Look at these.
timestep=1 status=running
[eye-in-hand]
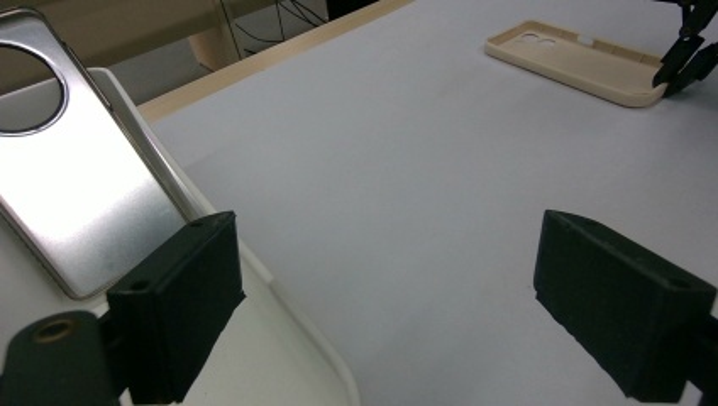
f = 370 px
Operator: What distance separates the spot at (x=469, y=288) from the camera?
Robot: about 20.5 centimeters
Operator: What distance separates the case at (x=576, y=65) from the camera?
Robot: about 35.5 centimeters
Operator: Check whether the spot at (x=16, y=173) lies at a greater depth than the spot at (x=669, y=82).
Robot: no
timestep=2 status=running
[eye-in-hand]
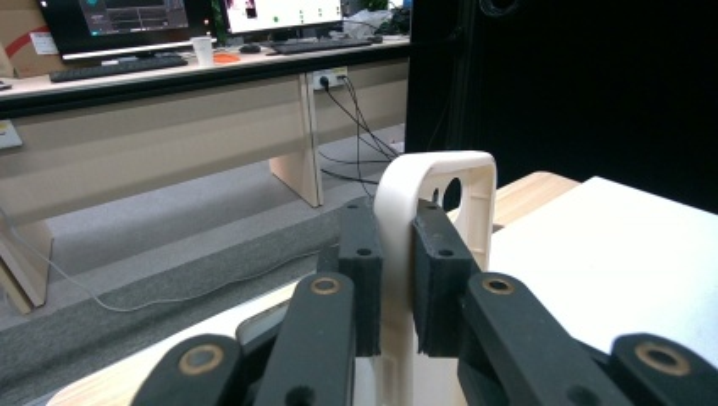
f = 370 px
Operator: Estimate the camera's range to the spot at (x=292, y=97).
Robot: about 157.6 centimeters
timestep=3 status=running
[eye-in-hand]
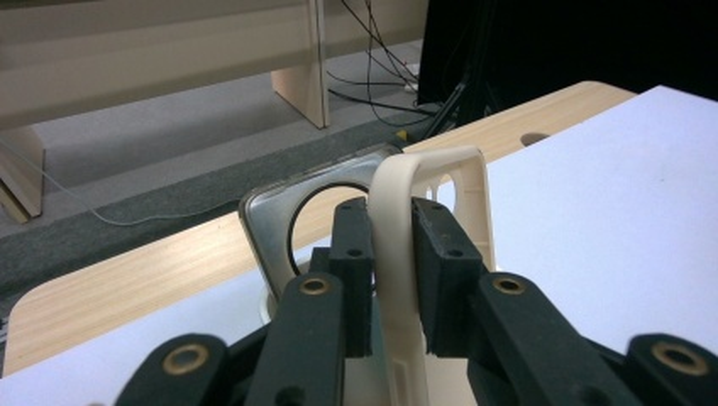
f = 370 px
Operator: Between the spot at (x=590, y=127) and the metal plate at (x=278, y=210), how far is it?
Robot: about 44.5 centimeters
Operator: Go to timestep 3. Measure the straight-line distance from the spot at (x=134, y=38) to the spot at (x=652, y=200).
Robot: about 143.1 centimeters
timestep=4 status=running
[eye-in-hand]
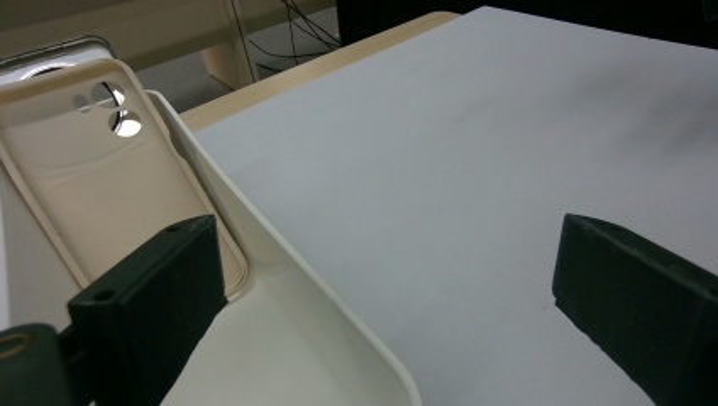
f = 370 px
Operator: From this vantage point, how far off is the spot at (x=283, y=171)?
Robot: about 33.1 centimeters
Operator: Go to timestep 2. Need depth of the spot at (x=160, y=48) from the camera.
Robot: about 157.4 centimeters
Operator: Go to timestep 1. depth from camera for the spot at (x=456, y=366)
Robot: about 17.6 centimeters
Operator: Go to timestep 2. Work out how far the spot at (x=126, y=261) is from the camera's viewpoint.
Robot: about 157.4 centimeters
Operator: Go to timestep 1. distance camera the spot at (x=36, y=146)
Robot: about 21.6 centimeters
